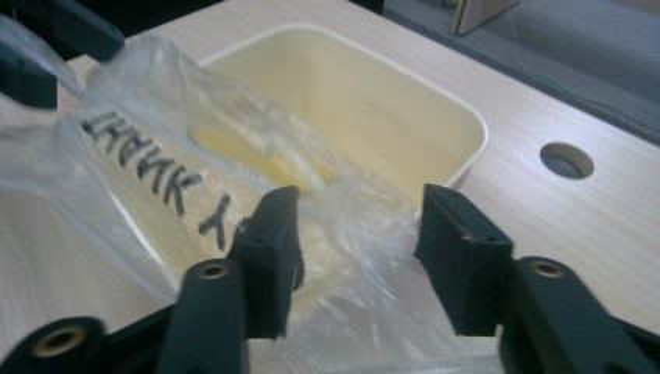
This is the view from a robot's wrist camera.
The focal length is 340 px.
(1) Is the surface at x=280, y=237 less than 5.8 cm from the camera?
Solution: No
